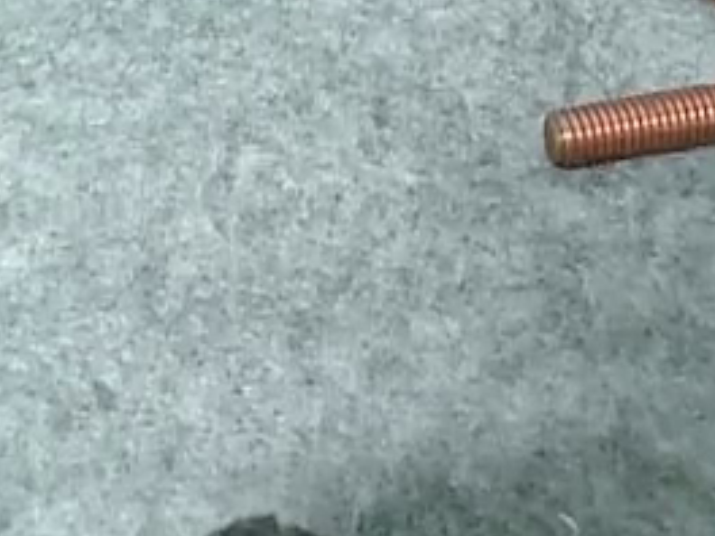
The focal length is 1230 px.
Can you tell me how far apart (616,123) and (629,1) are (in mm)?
22

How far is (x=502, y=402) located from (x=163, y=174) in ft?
0.155

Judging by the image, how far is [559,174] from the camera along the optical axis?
0.149 metres

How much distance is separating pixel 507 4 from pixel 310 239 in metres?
0.042

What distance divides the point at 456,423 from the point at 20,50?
0.067 m

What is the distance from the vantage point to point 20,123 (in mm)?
142

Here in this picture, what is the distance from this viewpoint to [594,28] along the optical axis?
15.9 cm

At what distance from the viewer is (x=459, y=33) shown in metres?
0.156

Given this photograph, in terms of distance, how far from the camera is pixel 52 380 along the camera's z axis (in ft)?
0.441

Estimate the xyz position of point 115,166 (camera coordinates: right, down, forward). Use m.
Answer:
(-0.028, -0.012, 0.143)

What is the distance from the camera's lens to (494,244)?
0.145m

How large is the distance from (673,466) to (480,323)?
2.7cm

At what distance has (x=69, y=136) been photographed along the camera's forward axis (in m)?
0.143

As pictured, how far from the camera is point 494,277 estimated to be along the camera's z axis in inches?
5.66

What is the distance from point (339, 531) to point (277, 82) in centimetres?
5.5

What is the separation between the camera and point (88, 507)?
0.130 metres

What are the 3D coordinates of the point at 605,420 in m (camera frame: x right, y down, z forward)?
(0.028, 0.017, 0.139)

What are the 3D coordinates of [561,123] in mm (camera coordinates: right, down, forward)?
(24, -17, 145)
